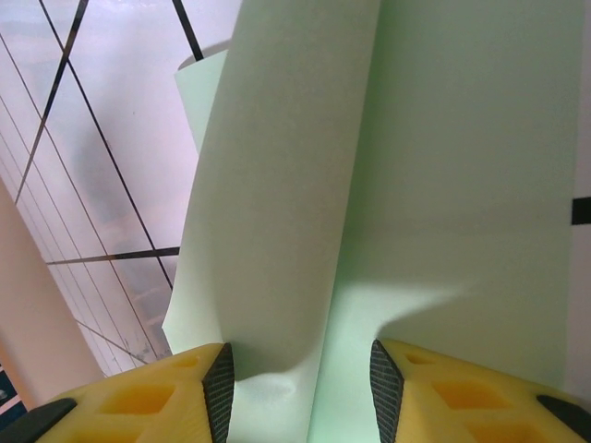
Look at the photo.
point 330,241 distance from viewpoint:
0.082 metres.
point 480,264 distance to camera:
0.065 metres.
range point 330,241 to point 126,335:
0.309 metres.
depth of point 117,314:
0.317 metres.
